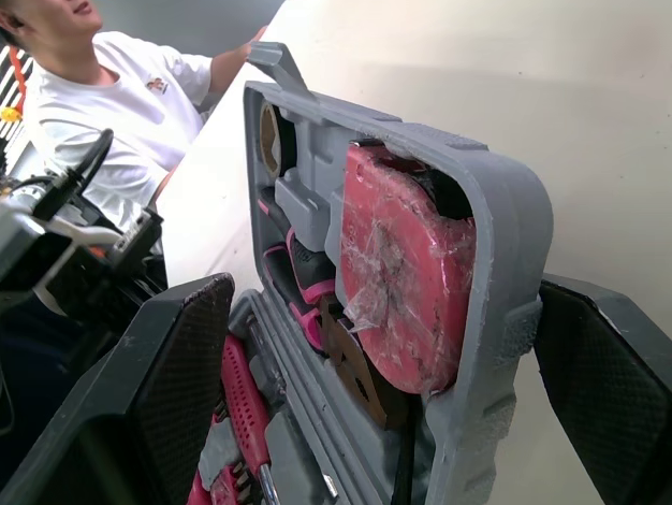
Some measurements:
Of the case at x=499, y=261 and the tape measure at x=403, y=283, which one is farther from the camera? -> the tape measure
Which is the closer of the two, the person at x=113, y=112 or pixel x=4, y=240? -> pixel x=4, y=240
How far off is pixel x=302, y=346 from whoever took this picture? Roughly is fine. -> approximately 8 inches
Compare pixel x=140, y=148 with pixel x=318, y=391: which one is closer to the camera? -> pixel x=318, y=391
Which has the lower depth value, pixel x=478, y=453 or pixel x=185, y=349? -> pixel x=185, y=349
Any idea how far the case at x=499, y=261 is from the tape measure at x=403, y=283? Roughly is fine. -> approximately 1 inch
How much distance separates the camera from pixel x=321, y=344? Roughly is fine. -> approximately 7 inches
